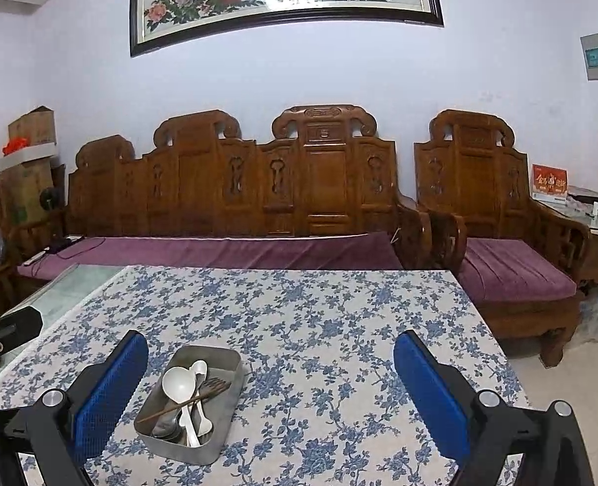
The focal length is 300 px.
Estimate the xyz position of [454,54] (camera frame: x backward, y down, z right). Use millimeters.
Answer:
(-1232, -994, 847)

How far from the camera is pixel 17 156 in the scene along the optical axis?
1.292 m

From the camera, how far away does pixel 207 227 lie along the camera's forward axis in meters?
1.581

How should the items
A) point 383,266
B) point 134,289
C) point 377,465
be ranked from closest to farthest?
point 377,465, point 134,289, point 383,266

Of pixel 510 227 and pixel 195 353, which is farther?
pixel 510 227

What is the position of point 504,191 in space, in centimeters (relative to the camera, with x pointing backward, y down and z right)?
(-133.7, -27.4, 110.4)

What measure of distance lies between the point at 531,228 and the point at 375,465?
153.2cm

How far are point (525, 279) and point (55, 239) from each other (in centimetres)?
256.6

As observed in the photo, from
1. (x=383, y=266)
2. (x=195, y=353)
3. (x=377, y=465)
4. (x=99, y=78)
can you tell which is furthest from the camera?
(x=99, y=78)

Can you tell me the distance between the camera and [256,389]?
470 millimetres

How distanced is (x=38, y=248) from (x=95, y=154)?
729mm

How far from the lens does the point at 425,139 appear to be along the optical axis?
1.415m

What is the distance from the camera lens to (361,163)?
57.02 inches

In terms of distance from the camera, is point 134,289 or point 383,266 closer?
point 134,289

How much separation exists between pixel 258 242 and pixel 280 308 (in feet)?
2.454

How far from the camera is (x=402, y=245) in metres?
1.192

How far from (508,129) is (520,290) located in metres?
0.944

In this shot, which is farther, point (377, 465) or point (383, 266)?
point (383, 266)

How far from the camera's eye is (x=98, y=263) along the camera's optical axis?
127.3cm

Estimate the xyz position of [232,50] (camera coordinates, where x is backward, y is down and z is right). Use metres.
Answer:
(-1.378, -1.046, -0.335)

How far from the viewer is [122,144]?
5.226 ft

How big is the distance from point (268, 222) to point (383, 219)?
57.7 cm

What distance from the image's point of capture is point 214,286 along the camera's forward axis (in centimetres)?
82.0
